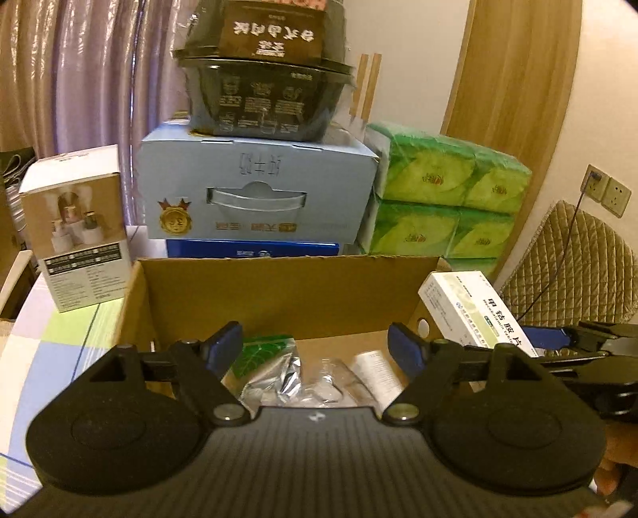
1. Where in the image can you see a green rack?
Not visible
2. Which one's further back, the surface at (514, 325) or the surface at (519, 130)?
The surface at (519, 130)
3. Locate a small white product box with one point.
(76, 227)
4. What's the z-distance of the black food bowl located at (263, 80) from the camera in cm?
About 25.5 centimetres
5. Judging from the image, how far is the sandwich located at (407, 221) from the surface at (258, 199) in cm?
Not in view
